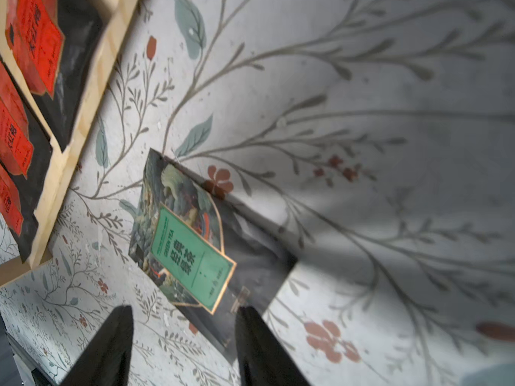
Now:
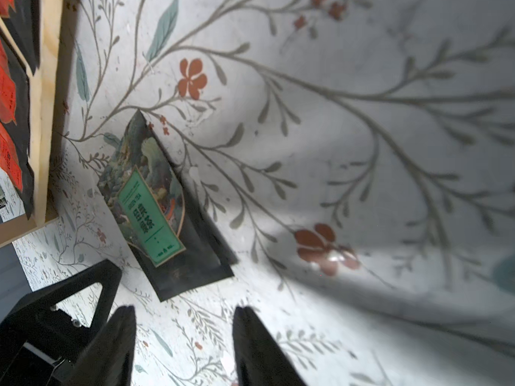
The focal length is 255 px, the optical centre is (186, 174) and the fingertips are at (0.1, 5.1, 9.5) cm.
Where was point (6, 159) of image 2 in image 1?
[4, 202]
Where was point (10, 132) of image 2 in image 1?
[17, 183]
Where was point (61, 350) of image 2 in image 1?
out of view
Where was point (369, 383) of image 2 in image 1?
out of view
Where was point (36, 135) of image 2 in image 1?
[50, 195]
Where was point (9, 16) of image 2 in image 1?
[42, 96]
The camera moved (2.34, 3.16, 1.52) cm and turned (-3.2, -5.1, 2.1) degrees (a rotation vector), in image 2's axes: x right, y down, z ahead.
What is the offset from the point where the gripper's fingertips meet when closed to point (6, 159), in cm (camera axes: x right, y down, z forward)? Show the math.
Match in image 1: (4, 202)
Lens distortion: small, but non-square pixels can throw off triangulation
Depth by eye ≈ 25.0 cm
Right of the camera = (x − centre x) × depth / focal length = (6 − 186) × 25.0 / 255 = -17.6 cm
Down from the camera = (y − centre y) × depth / focal length = (159 − 174) × 25.0 / 255 = -1.5 cm
From the fingertips = (right, down, depth) − fingertips = (-17.6, -1.5, 25.0) − (0.1, 5.1, 9.5) = (-17.7, -6.6, 15.5) cm
Would closing now pinch that exact spot? no
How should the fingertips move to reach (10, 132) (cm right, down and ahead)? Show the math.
Match in image 1: (17, 183)
Lens distortion: small, but non-square pixels can throw off triangulation
Depth by eye ≈ 21.2 cm
Right of the camera ≈ -14.6 cm
Down from the camera ≈ -3.2 cm
From the fingertips = (right, down, depth) − fingertips = (-14.6, -3.2, 21.2) − (0.1, 5.1, 9.5) = (-14.7, -8.3, 11.7) cm
Would closing now pinch that exact spot? no
